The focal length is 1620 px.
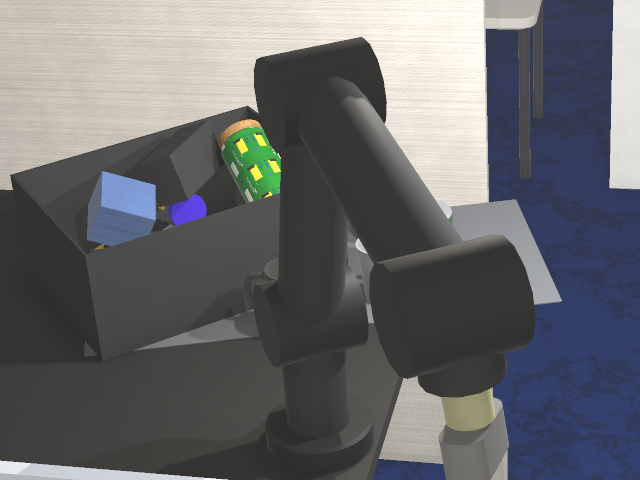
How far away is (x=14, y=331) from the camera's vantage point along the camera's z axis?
2.36 metres

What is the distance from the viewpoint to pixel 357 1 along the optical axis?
9.304 ft

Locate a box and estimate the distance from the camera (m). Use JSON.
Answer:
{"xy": [120, 210], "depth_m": 2.285}

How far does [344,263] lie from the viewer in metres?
1.90

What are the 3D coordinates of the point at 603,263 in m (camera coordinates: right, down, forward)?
(0.688, 0.057, 3.940)

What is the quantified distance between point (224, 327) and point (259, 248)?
0.12 meters

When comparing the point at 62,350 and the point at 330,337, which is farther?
the point at 62,350

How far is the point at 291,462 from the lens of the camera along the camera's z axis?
6.641ft

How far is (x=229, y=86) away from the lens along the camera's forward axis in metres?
2.97

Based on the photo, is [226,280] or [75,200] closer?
[226,280]

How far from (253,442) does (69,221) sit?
1.933ft

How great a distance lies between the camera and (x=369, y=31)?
2.86 m

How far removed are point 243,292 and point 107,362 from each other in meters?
0.22

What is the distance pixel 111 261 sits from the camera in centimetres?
221.7

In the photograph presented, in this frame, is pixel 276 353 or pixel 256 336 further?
pixel 256 336

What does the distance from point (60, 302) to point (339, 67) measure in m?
0.84

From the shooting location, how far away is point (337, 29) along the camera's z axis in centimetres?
287.0

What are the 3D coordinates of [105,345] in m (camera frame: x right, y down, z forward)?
(-0.299, 0.147, 2.268)
